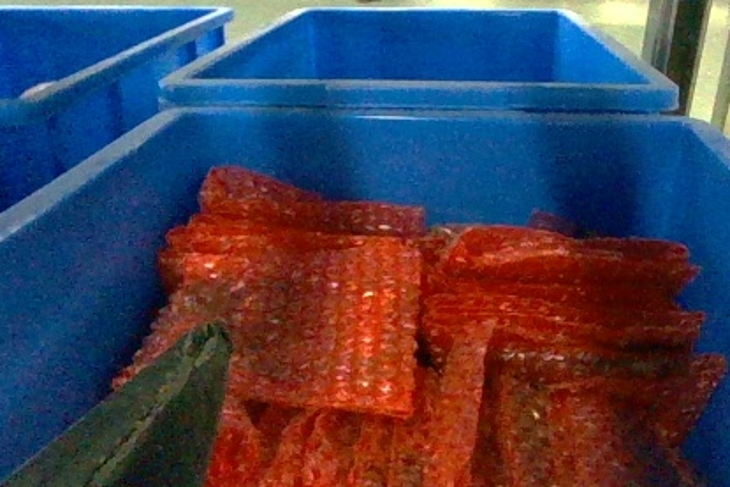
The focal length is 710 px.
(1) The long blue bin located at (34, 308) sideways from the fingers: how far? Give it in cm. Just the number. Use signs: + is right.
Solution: -18.5
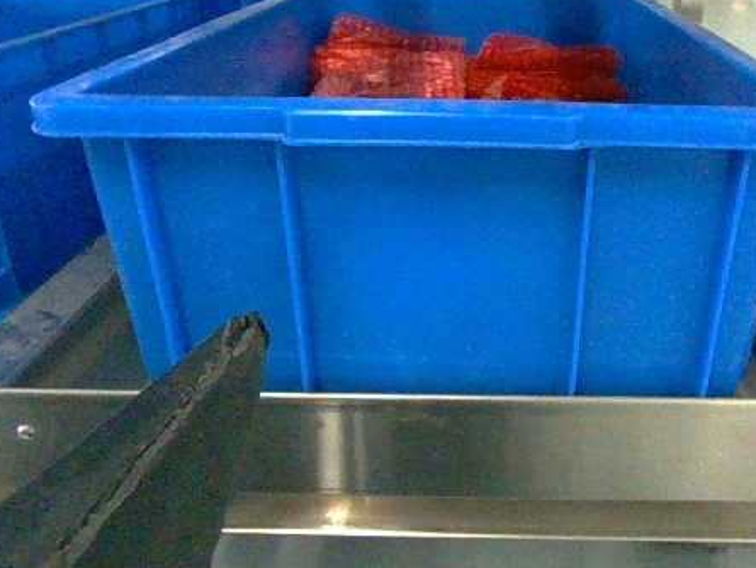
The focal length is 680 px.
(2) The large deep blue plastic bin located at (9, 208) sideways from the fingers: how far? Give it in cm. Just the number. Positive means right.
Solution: -30.5
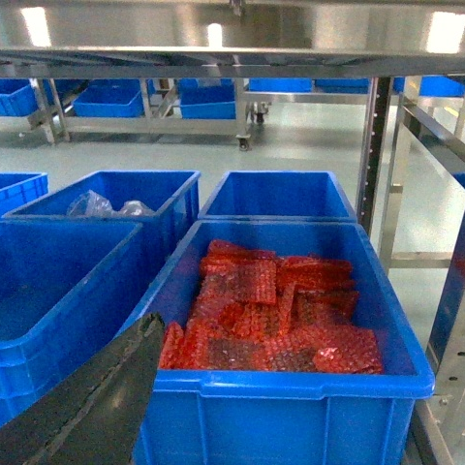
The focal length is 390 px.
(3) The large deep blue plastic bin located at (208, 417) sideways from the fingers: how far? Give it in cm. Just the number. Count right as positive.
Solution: -9.0
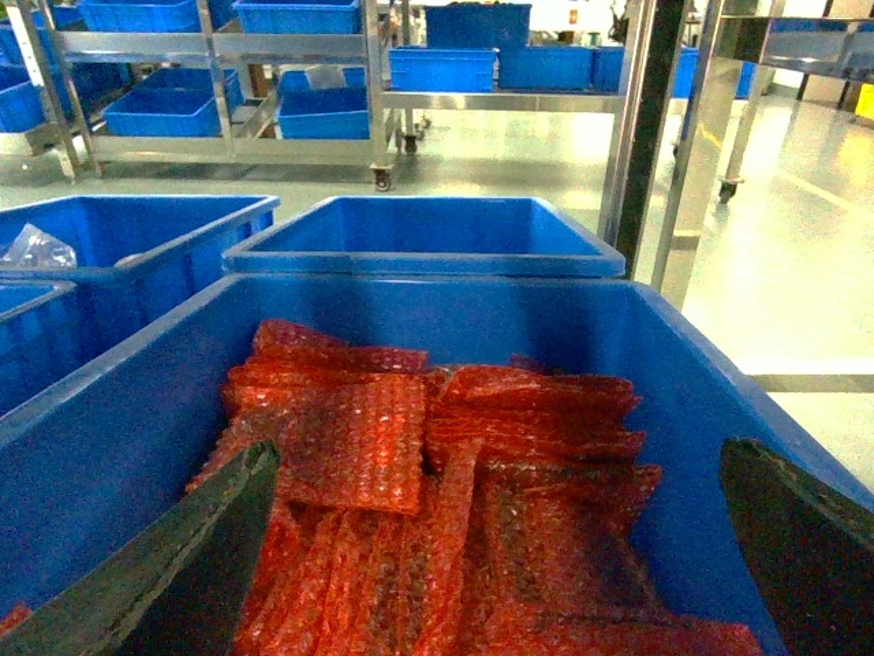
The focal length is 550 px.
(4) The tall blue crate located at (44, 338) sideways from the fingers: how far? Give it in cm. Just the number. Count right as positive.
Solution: -31.4
